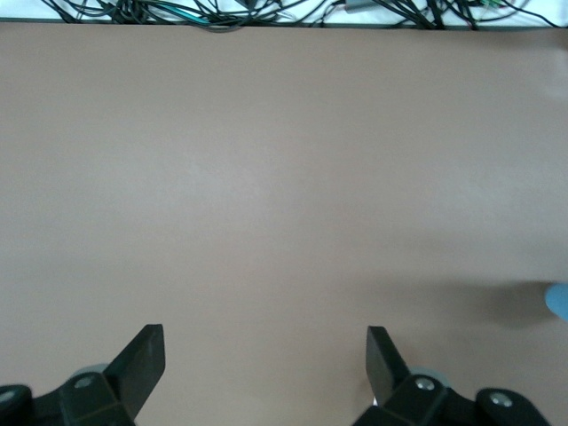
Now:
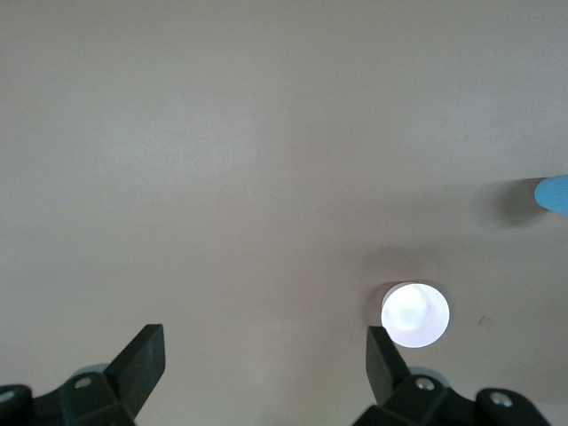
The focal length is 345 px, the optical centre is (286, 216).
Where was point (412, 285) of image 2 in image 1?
hidden
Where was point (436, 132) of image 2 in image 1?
[442, 222]
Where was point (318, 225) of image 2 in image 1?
[314, 302]
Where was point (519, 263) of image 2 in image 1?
[522, 367]
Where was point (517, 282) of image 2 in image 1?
[520, 388]
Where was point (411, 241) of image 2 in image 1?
[408, 330]
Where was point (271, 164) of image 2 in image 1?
[273, 235]
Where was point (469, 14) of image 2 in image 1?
[482, 113]
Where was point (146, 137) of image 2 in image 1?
[155, 194]
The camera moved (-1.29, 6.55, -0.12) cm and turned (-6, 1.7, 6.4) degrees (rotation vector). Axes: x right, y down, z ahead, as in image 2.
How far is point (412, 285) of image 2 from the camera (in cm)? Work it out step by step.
Match in image 1: hidden, so can't triangulate
Depth ≈ 61.5 cm
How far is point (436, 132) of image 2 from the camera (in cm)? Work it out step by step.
Match in image 1: (442, 222)
Lens distortion: small
Corrected for the turn = (442, 222) rotated by (6, -1.7, -6.4) degrees = (428, 169)
Parallax in y = 169 - 132 = 37 px
Pixels from centre = 169 - 216 = -47 px
Depth = (focal length * move down - pixels from centre * move ahead) / parallax = (345 * 6.55 - (-47) * (-0.12)) / 37 = (2259.75 - 5.64) / 37 = 2254.11 / 37 = 60.9 cm
